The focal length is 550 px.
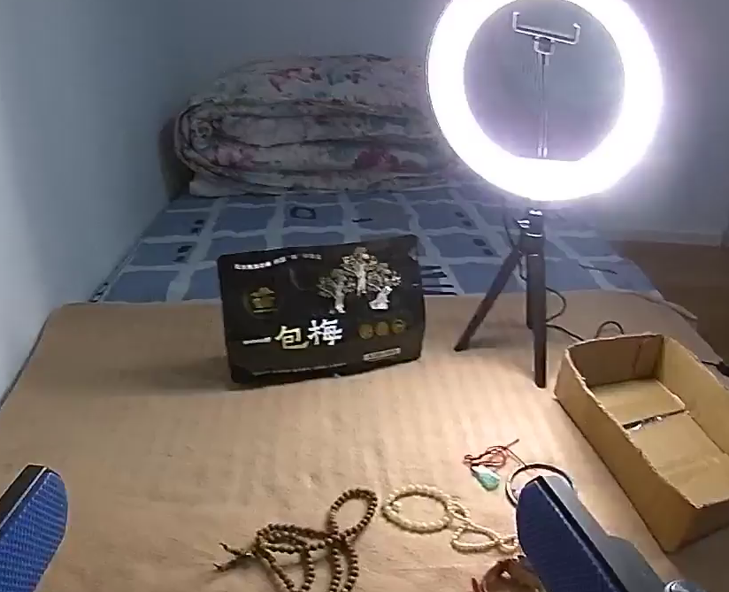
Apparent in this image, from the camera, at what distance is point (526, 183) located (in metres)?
0.585

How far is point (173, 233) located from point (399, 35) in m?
1.016

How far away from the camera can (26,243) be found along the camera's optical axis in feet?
2.100

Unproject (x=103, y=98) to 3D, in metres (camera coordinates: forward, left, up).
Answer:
(0.888, 0.476, 0.378)

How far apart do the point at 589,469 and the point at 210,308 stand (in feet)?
1.816

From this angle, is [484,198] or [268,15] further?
[268,15]

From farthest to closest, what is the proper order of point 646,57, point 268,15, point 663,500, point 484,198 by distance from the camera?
1. point 268,15
2. point 484,198
3. point 646,57
4. point 663,500

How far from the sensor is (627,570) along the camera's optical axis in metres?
0.075

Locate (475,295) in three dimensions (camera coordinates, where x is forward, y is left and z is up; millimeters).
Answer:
(839, -174, 2)

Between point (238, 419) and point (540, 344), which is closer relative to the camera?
point (238, 419)

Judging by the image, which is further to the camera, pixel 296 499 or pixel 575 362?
pixel 575 362

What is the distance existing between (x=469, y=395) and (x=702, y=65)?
6.437ft

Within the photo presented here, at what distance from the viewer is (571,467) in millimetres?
502

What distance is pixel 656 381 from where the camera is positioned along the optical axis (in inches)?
24.37

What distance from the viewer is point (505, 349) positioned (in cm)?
70.1

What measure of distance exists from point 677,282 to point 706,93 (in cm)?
80.7

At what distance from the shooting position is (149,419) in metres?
0.546

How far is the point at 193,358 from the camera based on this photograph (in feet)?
2.153

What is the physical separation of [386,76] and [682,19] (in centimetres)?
135.5

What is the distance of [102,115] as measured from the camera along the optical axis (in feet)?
2.908

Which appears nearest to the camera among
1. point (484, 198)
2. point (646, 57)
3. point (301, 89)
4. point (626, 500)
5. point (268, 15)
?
point (626, 500)

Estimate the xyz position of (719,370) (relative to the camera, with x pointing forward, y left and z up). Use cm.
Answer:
(65.7, -51.6, -9.7)

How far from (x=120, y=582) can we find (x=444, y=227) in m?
0.942
